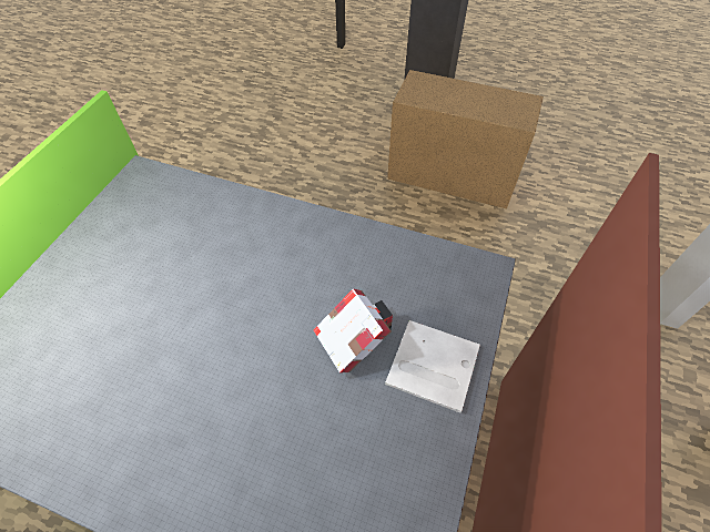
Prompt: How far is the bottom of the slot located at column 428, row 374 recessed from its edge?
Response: 0.6 centimeters

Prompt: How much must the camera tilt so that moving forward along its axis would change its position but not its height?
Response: 54 deg

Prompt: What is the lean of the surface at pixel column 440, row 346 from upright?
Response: 90 deg

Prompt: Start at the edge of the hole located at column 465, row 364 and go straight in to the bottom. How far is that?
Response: 0.7 centimeters

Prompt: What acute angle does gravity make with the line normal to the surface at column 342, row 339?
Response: 40 deg

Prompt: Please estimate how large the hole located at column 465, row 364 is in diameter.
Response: 2.3 centimeters

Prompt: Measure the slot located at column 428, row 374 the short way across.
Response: 3.1 centimeters

